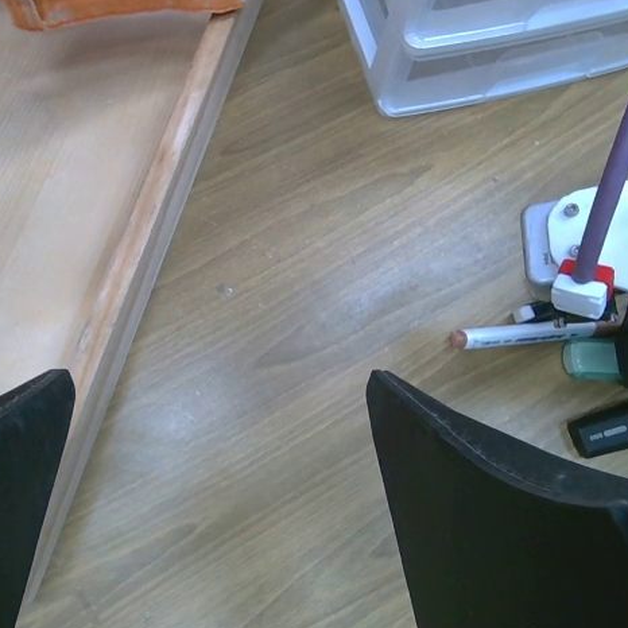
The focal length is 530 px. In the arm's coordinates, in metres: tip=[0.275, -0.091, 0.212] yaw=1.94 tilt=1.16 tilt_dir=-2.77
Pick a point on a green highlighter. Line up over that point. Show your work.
Green highlighter: pixel (589, 357)
Where the gripper would land: (233, 434)
Offset right in the image ≈ 0.227 m
Offset up in the image ≈ 0.044 m
Image right, in the arm's axes = (cos(yaw), sin(yaw)) = (cos(1.94), sin(1.94)) = (-0.361, 0.933)
Image up, in the arm's axes = (-sin(yaw), cos(yaw)) = (-0.933, -0.361)
Move = offset right · image right + offset up · image up = 0.227 · (-0.361, 0.933) + 0.044 · (-0.933, -0.361) = (-0.123, 0.196) m
New position = tip + move = (0.275, -0.091) + (-0.123, 0.196) = (0.152, 0.105) m
Length of the move = √((-0.123)² + 0.196²) = 0.231 m
Lined up before moving (within 0.02 m)? 0.231 ≥ 0.02, so no
